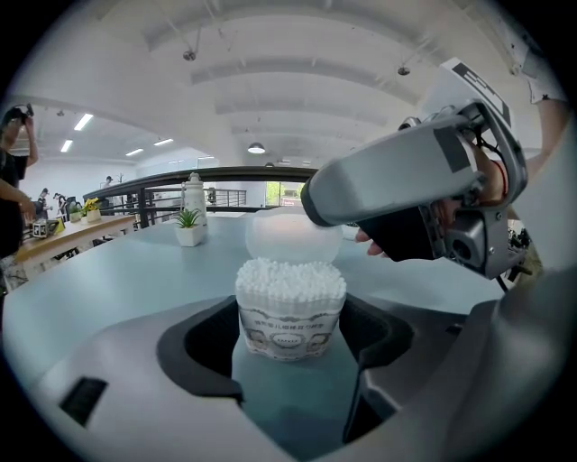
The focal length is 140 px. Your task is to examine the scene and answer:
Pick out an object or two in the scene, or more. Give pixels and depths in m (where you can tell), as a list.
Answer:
- translucent lid (293, 237)
- cotton swab container (290, 311): 0.069 m

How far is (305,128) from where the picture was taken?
433.7cm

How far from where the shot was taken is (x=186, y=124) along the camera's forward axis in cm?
229.5

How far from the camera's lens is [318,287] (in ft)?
0.218

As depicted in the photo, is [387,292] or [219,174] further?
[219,174]

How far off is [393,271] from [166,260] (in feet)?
1.438

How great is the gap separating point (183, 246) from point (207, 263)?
0.386 ft

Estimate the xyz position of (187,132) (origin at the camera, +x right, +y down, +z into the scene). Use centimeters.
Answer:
(-248.4, -243.8, 245.6)

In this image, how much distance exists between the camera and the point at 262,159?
6.281 m

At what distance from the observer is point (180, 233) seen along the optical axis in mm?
259

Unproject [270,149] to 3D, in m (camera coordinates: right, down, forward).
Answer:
(-0.855, -3.874, 5.862)

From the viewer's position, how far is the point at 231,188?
569.5 cm

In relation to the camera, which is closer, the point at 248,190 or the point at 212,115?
the point at 212,115

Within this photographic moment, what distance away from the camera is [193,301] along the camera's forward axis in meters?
0.132

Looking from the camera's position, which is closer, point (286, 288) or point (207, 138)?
point (286, 288)

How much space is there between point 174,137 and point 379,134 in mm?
6440

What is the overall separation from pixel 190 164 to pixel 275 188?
3953 millimetres

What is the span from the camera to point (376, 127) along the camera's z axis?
360.4cm
